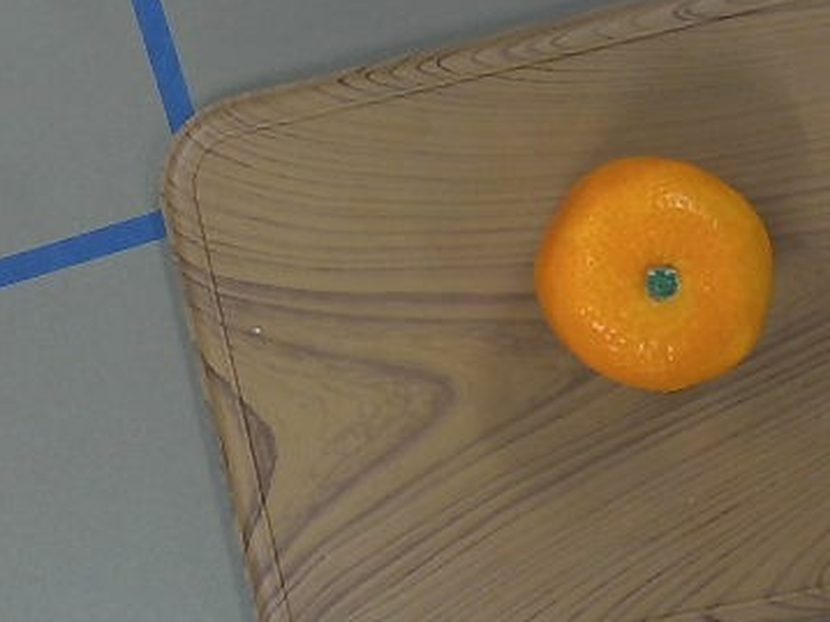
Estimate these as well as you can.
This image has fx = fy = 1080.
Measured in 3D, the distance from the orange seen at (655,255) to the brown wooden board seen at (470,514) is 11.7 centimeters.
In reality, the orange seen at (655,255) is 6.8 centimeters wide.
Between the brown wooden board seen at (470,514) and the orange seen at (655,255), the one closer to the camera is the orange.
